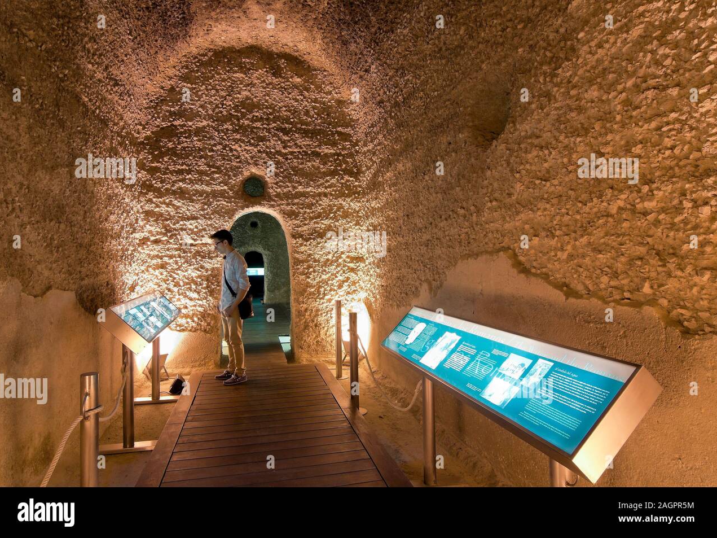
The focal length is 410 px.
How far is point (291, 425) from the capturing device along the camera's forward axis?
397cm

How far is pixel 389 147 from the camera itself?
5464mm

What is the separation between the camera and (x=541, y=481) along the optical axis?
2.73 metres

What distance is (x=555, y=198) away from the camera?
8.82 ft

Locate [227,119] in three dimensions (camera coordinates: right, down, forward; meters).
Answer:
(-1.98, -2.25, 6.18)

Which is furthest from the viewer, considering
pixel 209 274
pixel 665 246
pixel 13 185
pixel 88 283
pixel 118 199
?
pixel 209 274

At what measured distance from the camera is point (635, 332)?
216cm

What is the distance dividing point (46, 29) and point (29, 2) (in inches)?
9.9

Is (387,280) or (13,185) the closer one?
(13,185)

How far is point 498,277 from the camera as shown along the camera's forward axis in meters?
3.28

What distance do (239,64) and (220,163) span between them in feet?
5.02

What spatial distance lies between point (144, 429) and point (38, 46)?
11.7 ft

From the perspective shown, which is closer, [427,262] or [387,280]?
[427,262]

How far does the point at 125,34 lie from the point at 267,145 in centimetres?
221

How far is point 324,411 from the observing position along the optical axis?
4365 millimetres

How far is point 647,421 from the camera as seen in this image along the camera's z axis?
2.07 m

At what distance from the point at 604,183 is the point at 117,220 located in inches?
197

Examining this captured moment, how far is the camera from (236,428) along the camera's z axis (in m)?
3.90

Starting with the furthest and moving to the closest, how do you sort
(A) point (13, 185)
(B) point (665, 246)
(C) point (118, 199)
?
(C) point (118, 199) → (A) point (13, 185) → (B) point (665, 246)

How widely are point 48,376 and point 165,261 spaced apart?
9.73 feet

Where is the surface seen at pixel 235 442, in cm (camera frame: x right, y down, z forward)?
(-109, 153, 363)

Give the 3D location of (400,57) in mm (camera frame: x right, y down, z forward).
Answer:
(497, -2526, 4913)

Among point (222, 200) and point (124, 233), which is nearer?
point (124, 233)
